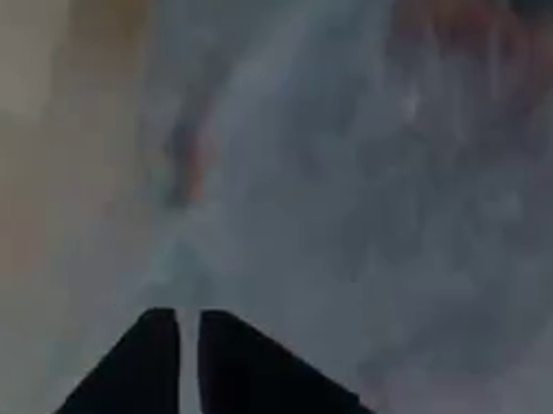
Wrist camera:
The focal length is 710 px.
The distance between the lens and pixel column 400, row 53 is 26.4 centimeters.
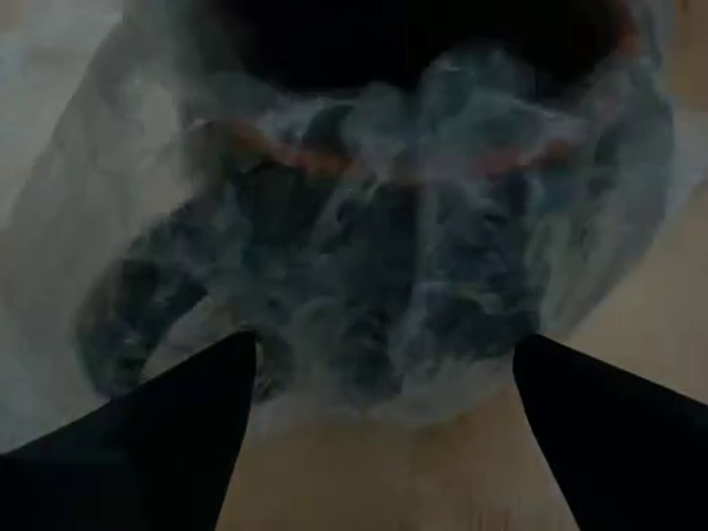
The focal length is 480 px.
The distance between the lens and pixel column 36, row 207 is 20.9 centimeters.
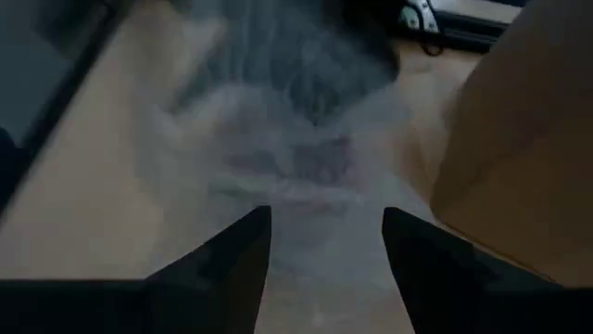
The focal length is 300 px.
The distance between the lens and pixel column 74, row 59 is 32.7 centimeters.
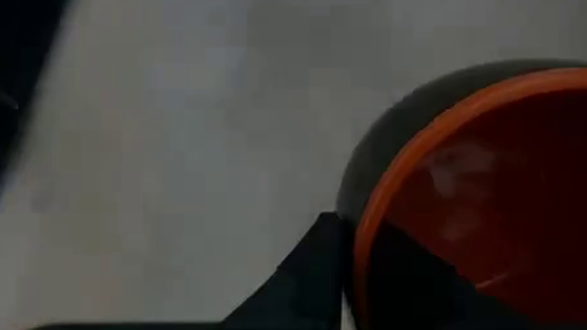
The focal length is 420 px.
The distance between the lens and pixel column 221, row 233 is 26.3 centimeters.
